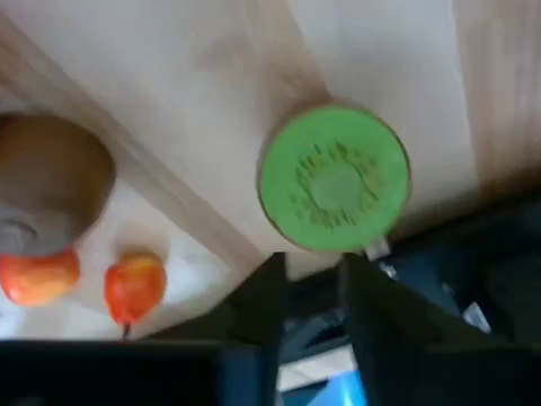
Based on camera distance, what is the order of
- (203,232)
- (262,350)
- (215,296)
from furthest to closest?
1. (215,296)
2. (203,232)
3. (262,350)

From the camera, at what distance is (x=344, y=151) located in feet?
0.37

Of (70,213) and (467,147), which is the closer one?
(70,213)

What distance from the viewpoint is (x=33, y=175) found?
114mm

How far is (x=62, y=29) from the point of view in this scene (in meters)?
0.11

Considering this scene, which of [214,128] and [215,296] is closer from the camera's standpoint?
[214,128]

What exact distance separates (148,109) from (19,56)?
3.8cm

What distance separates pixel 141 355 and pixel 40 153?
102 mm

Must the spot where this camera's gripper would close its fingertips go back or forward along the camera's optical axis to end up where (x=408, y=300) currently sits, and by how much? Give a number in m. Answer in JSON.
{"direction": "back", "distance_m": 0.035}

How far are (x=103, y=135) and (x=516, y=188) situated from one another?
184 mm

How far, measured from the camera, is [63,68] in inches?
4.47

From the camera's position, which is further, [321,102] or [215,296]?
[215,296]

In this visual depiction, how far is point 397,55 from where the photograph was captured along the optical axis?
0.12 meters

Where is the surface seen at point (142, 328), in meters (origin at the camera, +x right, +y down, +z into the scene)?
(-0.082, 0.081, 0.237)

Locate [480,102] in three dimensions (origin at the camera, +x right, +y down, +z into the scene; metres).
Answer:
(0.079, -0.038, 0.136)

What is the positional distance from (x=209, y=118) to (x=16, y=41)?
0.193 ft

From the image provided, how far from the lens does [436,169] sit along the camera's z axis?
16.0 cm

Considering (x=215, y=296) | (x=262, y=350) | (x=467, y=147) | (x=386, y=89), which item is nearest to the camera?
(x=262, y=350)

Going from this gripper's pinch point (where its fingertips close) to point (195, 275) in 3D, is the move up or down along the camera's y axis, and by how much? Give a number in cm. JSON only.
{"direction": "down", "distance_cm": 2.0}

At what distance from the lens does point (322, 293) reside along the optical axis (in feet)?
0.67

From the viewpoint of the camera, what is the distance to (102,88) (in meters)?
0.12

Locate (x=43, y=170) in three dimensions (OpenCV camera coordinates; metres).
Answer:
(-0.070, -0.010, 0.115)

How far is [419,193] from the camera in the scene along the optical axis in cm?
17.0

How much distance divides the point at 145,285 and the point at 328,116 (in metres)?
0.12

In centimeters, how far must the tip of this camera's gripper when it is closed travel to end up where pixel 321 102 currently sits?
5.9

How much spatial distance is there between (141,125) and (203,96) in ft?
0.08

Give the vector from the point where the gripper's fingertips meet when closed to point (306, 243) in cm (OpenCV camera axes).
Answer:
(-0.1, -0.6, 1.8)
